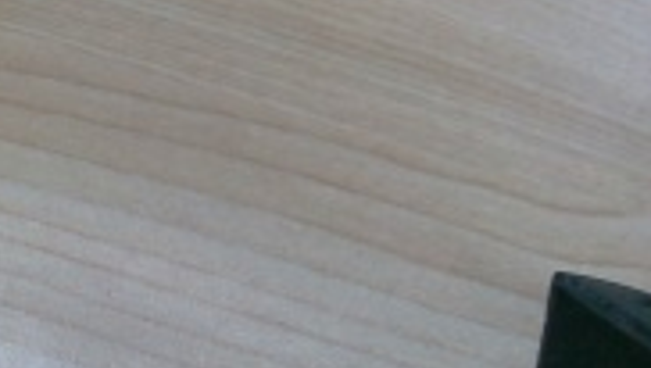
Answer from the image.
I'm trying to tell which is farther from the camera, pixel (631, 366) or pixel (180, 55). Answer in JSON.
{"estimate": "pixel (180, 55)"}
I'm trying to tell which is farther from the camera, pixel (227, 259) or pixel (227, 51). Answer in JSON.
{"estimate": "pixel (227, 51)"}
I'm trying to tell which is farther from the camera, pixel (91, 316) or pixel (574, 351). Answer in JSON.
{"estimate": "pixel (91, 316)"}
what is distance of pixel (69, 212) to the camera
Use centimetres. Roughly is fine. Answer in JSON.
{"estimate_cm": 13}
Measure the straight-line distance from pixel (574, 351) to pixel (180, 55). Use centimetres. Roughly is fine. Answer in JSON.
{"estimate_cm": 9}
